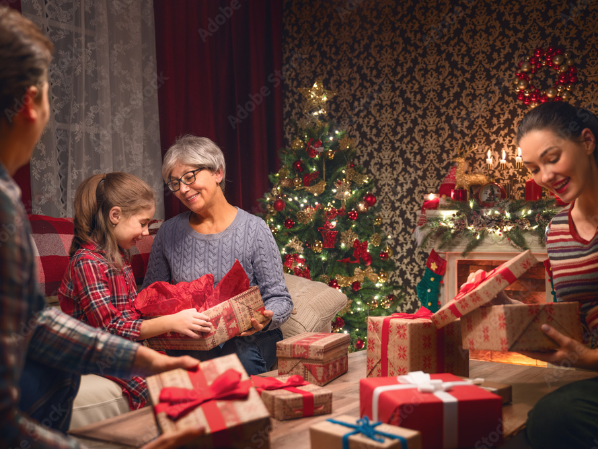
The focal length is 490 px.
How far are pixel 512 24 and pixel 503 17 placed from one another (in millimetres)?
107

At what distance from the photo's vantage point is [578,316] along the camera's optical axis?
1409 mm

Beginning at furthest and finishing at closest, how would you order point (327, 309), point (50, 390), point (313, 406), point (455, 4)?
point (455, 4) > point (327, 309) > point (313, 406) > point (50, 390)

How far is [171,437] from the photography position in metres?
0.85

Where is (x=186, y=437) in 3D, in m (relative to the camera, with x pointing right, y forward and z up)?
(-0.20, 0.87, -0.38)

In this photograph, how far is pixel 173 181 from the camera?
7.47 ft

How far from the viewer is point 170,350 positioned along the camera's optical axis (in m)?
2.08

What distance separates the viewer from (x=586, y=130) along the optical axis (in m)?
1.52

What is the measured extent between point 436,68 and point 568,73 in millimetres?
1119

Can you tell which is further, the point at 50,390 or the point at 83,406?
the point at 83,406

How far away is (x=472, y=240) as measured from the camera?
3799mm

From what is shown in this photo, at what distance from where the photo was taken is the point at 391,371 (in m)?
1.62

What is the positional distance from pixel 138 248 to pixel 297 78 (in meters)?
3.39

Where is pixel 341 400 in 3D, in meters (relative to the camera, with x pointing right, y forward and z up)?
(0.13, 1.53, -0.55)

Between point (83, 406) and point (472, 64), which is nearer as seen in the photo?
point (83, 406)

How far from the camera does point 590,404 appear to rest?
126 cm

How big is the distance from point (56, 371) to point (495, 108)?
4.18 meters

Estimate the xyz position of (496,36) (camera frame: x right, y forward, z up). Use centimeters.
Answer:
(176, 432, 167)

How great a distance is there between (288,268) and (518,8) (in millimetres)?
3000

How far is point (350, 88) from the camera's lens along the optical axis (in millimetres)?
5133

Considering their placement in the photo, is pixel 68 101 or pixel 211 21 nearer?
pixel 68 101

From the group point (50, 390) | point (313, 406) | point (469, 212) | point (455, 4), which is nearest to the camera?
point (50, 390)

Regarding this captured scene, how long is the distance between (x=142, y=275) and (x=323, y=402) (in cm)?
150
